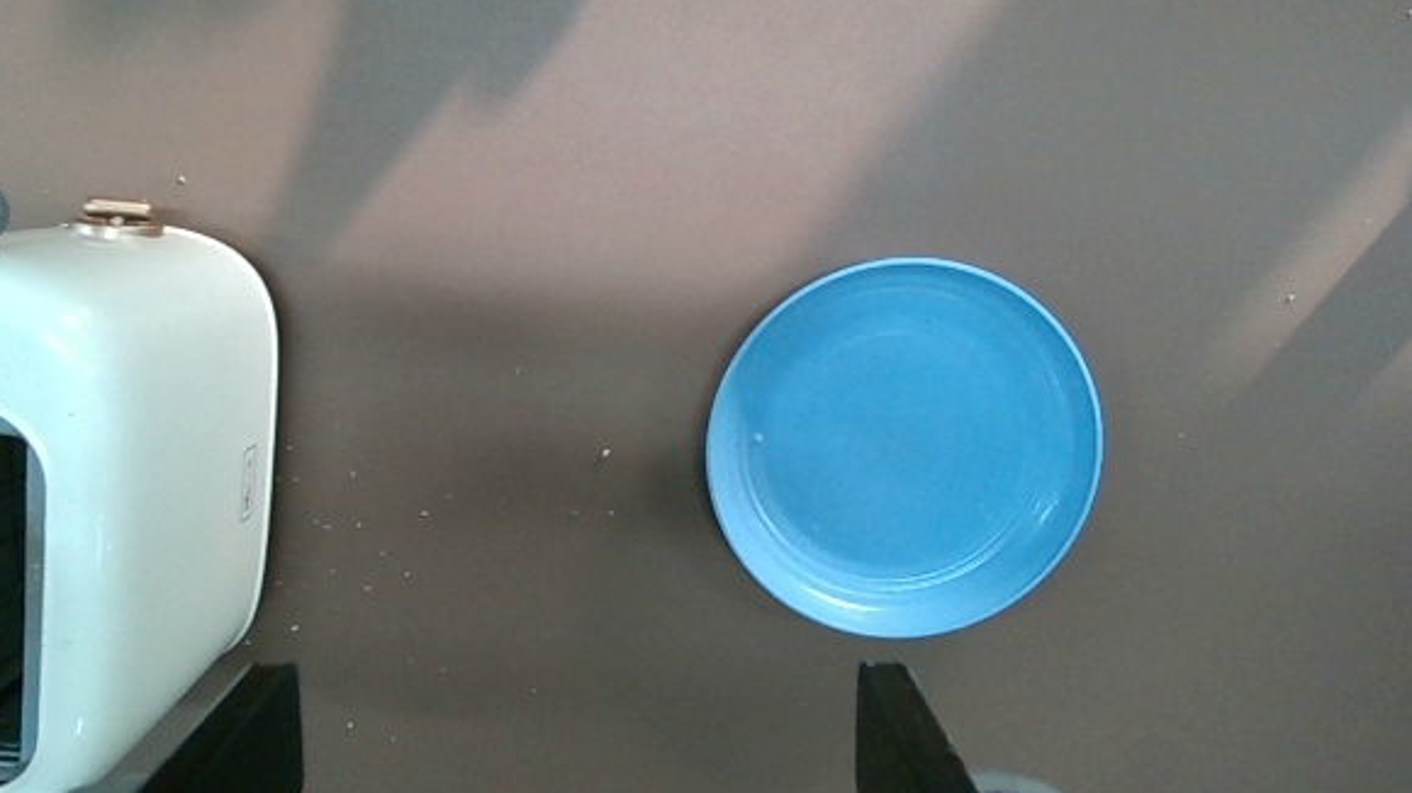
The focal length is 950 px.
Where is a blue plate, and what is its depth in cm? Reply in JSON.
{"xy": [906, 426], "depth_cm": 49.2}
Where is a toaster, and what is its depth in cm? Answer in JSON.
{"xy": [66, 378], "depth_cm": 33.0}
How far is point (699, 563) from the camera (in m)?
0.511
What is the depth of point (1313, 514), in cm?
50.5
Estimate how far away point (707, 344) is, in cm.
49.2
